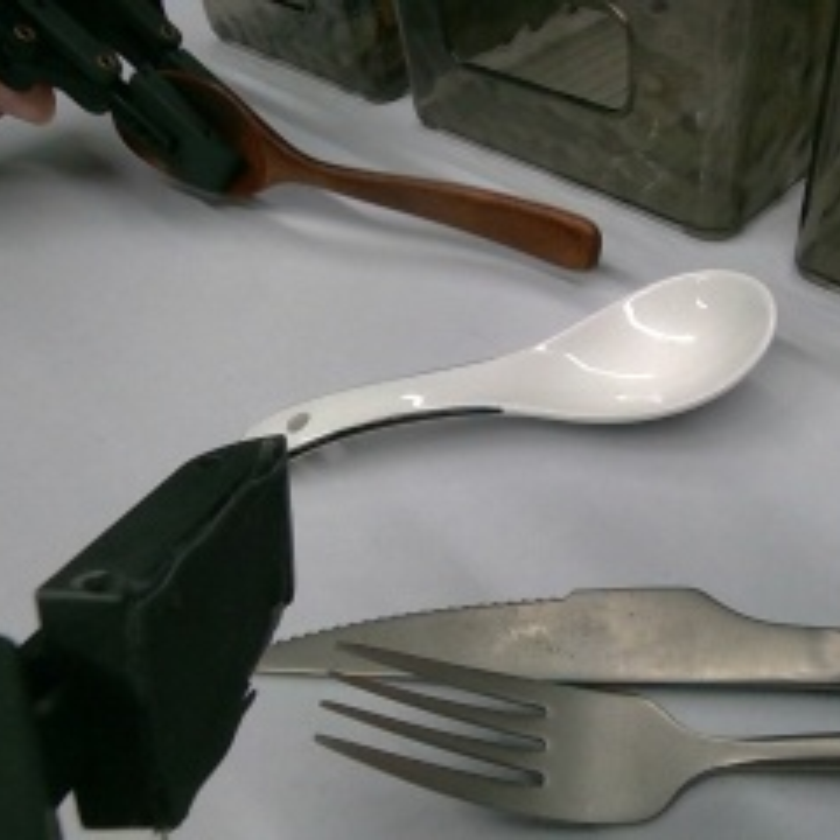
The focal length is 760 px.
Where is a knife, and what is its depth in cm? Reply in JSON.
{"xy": [596, 638], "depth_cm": 14.6}
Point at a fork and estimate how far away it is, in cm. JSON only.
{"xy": [596, 757], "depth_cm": 13.1}
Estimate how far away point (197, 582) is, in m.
0.07
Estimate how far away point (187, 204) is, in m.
0.29
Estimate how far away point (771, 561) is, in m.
0.15
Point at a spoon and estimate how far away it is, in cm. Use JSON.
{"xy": [673, 341], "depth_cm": 18.5}
